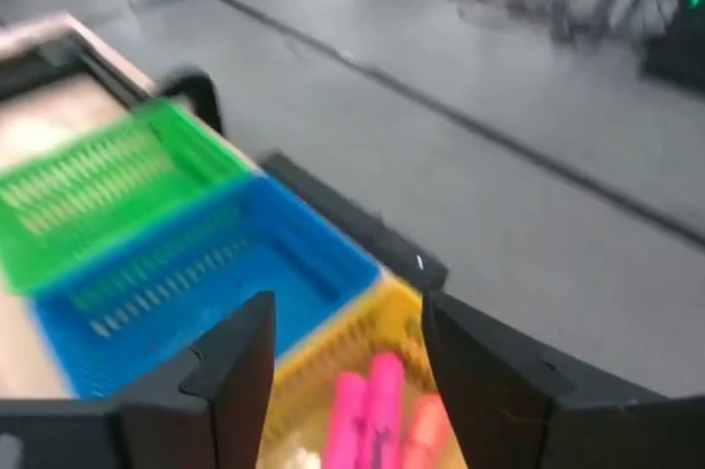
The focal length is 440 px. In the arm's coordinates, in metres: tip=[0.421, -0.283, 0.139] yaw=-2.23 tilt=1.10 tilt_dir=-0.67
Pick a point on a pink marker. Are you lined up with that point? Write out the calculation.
Pink marker: pixel (381, 430)
Spot straight below the gripper: (327, 451)
Error right in the picture ≈ 0.027 m
Error up in the picture ≈ 0.009 m
Picture right, in the arm's axes = (cos(yaw), sin(yaw)) = (cos(-2.23), sin(-2.23)) = (-0.612, -0.790)
Picture up, in the arm's axes = (-sin(yaw), cos(yaw)) = (0.790, -0.612)
Move = error right * picture right + error up * picture up = 0.027 * (-0.612, -0.790) + 0.009 * (0.790, -0.612) = (-0.009, -0.027) m
Target = tip + move = (0.421, -0.283) + (-0.009, -0.027) = (0.412, -0.310) m
Length of the move = sqrt((-0.009)^2 + (-0.027)^2) = 0.028 m
Lined up (within 0.02 m)? 0.028 >= 0.02, so no
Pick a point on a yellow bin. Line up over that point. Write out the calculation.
Yellow bin: pixel (376, 326)
Spot straight below the gripper: (327, 451)
Error right in the picture ≈ 0.027 m
Error up in the picture ≈ 0.059 m
Picture right, in the arm's axes = (cos(yaw), sin(yaw)) = (cos(-2.23), sin(-2.23)) = (-0.612, -0.790)
Picture up, in the arm's axes = (-sin(yaw), cos(yaw)) = (0.790, -0.612)
Move = error right * picture right + error up * picture up = 0.027 * (-0.612, -0.790) + 0.059 * (0.790, -0.612) = (0.030, -0.057) m
Target = tip + move = (0.421, -0.283) + (0.030, -0.057) = (0.451, -0.340) m
Length of the move = sqrt(0.030^2 + (-0.057)^2) = 0.064 m
Lined up already (within 0.02 m)? 0.064 >= 0.02, so no
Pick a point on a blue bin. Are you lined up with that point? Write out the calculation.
Blue bin: pixel (248, 243)
Spot straight below the gripper: (327, 451)
Error right in the picture ≈ -0.051 m
Error up in the picture ≈ 0.140 m
Picture right, in the arm's axes = (cos(yaw), sin(yaw)) = (cos(-2.23), sin(-2.23)) = (-0.612, -0.790)
Picture up, in the arm's axes = (-sin(yaw), cos(yaw)) = (0.790, -0.612)
Move = error right * picture right + error up * picture up = -0.051 * (-0.612, -0.790) + 0.140 * (0.790, -0.612) = (0.142, -0.045) m
Target = tip + move = (0.421, -0.283) + (0.142, -0.045) = (0.563, -0.328) m
Length of the move = sqrt(0.142^2 + (-0.045)^2) = 0.149 m
Lined up (within 0.02 m)? 0.149 >= 0.02, so no
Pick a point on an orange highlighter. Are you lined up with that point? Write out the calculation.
Orange highlighter: pixel (430, 428)
Spot straight below the gripper: (327, 451)
Error right in the picture ≈ 0.051 m
Error up in the picture ≈ 0.012 m
Picture right, in the arm's axes = (cos(yaw), sin(yaw)) = (cos(-2.23), sin(-2.23)) = (-0.612, -0.790)
Picture up, in the arm's axes = (-sin(yaw), cos(yaw)) = (0.790, -0.612)
Move = error right * picture right + error up * picture up = 0.051 * (-0.612, -0.790) + 0.012 * (0.790, -0.612) = (-0.022, -0.048) m
Target = tip + move = (0.421, -0.283) + (-0.022, -0.048) = (0.399, -0.331) m
Length of the move = sqrt((-0.022)^2 + (-0.048)^2) = 0.053 m
Lined up (within 0.02 m)? 0.053 >= 0.02, so no
